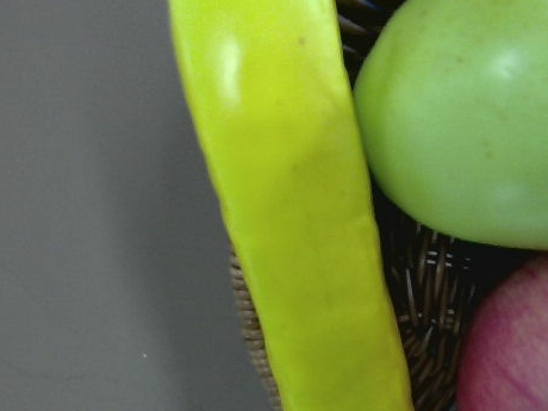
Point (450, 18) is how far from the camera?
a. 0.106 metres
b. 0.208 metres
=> a. 0.106 metres
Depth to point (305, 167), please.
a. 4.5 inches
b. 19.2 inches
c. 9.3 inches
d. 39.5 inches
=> a. 4.5 inches
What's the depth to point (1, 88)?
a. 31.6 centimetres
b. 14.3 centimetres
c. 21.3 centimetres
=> c. 21.3 centimetres
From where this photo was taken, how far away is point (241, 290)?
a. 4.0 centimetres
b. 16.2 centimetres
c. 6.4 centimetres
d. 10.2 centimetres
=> b. 16.2 centimetres
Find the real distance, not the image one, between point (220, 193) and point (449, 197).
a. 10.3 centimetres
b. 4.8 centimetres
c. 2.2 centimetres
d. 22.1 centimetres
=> b. 4.8 centimetres
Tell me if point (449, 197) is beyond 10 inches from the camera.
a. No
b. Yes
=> a. No
